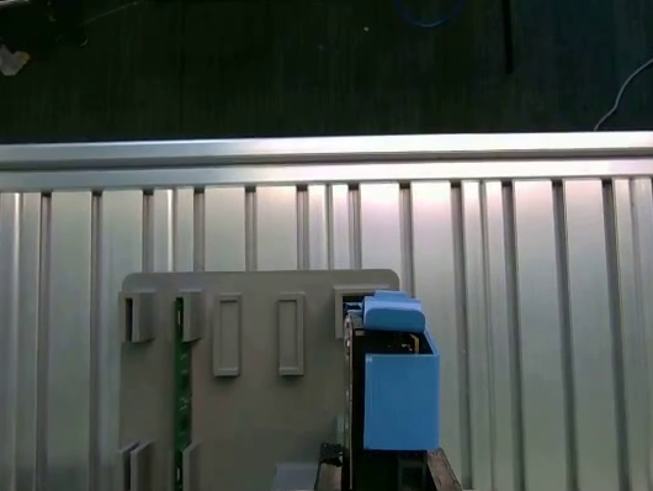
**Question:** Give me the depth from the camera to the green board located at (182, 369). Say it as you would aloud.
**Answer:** Fourteen inches

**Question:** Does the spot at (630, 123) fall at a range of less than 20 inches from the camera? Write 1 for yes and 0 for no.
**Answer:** 0

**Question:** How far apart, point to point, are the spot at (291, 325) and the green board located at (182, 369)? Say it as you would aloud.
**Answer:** Three inches

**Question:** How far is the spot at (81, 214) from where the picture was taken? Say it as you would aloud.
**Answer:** Fifteen inches

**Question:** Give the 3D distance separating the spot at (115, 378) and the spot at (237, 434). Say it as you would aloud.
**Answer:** Four inches

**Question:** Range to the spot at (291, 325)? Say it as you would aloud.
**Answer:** Fourteen inches

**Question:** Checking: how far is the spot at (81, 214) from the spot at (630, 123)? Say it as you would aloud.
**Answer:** Fifty-one inches

